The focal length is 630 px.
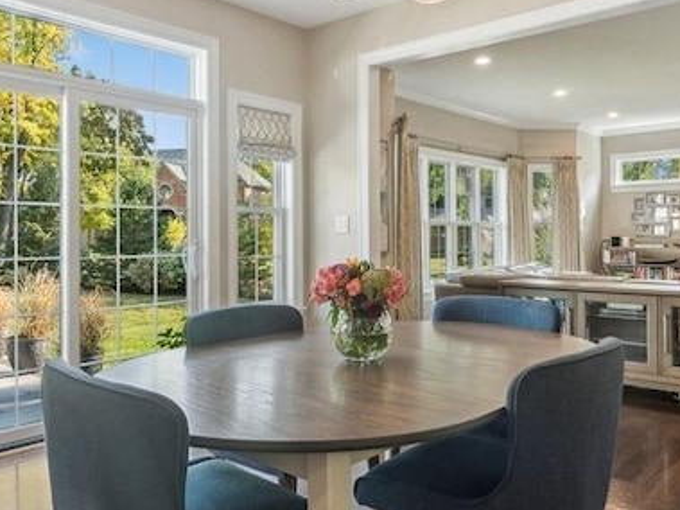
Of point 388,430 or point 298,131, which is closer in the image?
point 388,430

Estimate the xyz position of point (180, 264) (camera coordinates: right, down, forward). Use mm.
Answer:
(-1045, 63, 4069)

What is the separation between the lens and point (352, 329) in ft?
6.57

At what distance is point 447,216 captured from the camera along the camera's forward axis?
303 inches

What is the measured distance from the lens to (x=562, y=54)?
5.65 meters

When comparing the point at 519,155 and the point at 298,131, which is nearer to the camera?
the point at 298,131

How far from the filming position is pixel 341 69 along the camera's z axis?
4596 millimetres

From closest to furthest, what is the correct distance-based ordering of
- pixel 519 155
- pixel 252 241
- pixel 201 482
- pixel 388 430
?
pixel 388 430 < pixel 201 482 < pixel 252 241 < pixel 519 155

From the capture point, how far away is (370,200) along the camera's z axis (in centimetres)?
448

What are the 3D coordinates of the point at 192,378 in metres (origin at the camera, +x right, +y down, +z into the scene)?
(-0.42, 0.35, 1.76)

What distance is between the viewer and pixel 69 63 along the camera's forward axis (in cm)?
351

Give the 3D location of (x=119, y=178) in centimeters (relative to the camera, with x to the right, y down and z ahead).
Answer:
(-133, -46, 374)

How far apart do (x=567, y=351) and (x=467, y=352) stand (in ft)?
1.09

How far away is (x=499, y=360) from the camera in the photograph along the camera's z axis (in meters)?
2.03

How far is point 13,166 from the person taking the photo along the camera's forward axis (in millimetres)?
3322

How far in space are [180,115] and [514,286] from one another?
9.46 feet

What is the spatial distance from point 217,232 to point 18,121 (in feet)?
4.53

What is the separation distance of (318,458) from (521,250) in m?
7.90

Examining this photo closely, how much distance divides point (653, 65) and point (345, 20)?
11.1 feet

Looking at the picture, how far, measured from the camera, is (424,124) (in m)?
7.28

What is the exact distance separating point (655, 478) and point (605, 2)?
2.42m

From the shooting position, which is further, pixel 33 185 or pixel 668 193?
pixel 668 193

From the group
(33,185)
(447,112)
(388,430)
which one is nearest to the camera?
(388,430)
